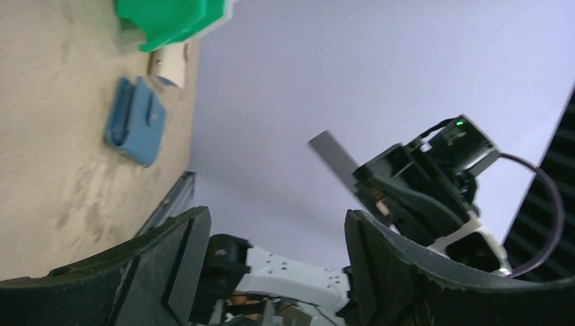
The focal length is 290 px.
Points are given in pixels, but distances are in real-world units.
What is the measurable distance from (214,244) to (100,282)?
43.0 centimetres

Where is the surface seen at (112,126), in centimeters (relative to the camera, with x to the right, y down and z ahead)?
(-17.2, -3.7, 27.6)

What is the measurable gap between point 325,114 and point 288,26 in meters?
0.218

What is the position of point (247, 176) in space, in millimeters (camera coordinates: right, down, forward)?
(-113, 29, 750)

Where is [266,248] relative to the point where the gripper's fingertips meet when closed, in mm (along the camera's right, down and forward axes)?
(-64, 207, 668)

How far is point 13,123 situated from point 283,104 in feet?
1.847

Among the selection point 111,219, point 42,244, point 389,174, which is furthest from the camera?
point 111,219

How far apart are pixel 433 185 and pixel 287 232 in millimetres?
560

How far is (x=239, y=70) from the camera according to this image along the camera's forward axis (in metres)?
0.670

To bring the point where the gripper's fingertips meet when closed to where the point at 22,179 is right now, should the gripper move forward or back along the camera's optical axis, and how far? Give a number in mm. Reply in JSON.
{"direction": "forward", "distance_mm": 34}

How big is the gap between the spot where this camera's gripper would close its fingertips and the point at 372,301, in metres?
0.065

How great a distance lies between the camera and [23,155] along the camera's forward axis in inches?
7.10

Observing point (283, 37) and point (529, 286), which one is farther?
point (283, 37)

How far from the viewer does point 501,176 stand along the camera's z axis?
0.796m

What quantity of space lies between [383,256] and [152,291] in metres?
0.070

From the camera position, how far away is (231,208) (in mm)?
773

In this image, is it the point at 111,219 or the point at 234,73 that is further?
the point at 234,73

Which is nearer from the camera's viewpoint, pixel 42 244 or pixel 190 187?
pixel 42 244

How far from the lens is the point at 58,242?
0.751 feet

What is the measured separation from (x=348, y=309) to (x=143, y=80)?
18.86 inches

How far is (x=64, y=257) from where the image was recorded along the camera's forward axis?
23.9cm

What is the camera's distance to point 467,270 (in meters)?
0.074

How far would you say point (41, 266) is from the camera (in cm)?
21.2

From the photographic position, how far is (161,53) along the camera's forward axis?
0.352 m

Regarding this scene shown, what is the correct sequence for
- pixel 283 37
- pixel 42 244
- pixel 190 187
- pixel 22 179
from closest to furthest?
1. pixel 22 179
2. pixel 42 244
3. pixel 283 37
4. pixel 190 187

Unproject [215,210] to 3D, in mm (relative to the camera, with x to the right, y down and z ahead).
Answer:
(-202, 120, 772)

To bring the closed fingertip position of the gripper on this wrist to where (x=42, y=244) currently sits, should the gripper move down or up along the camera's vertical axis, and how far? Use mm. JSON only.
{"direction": "down", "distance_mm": 33}
